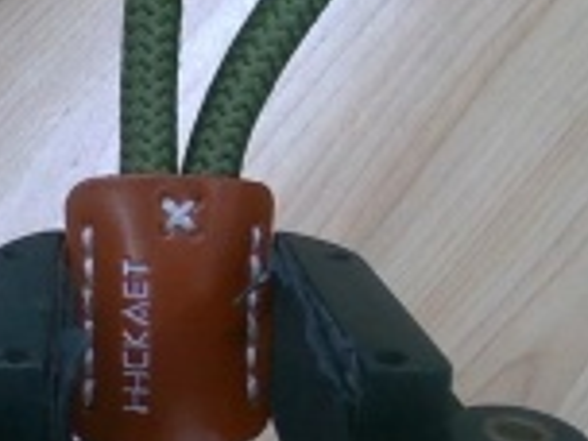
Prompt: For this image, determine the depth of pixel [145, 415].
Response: ~9.0 cm

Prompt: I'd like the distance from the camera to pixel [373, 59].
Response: ~25.6 cm

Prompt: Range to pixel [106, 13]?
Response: ~24.8 cm

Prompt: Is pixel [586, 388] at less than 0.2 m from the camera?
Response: no

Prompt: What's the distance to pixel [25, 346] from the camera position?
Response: ~7.6 cm

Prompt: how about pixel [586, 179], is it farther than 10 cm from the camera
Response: yes

